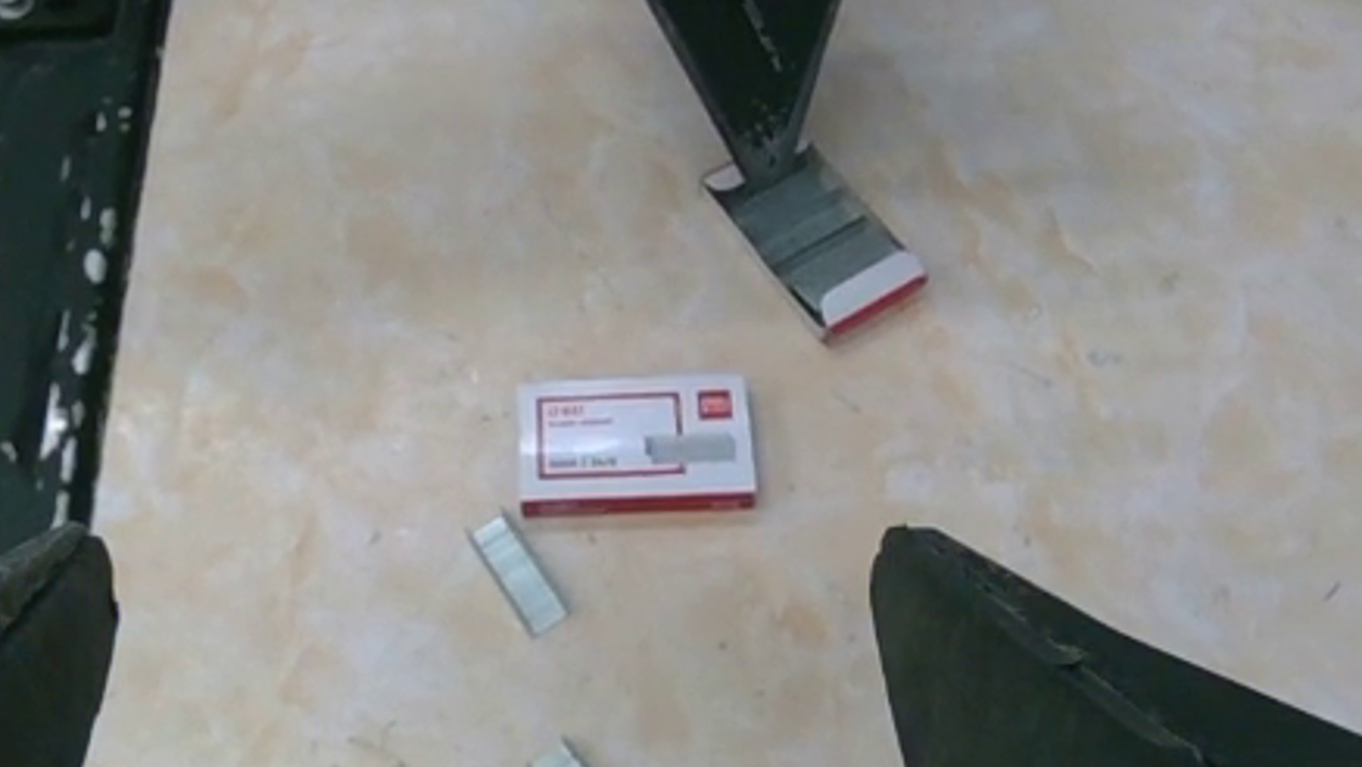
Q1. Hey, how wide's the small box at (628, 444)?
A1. About 4.1 cm.

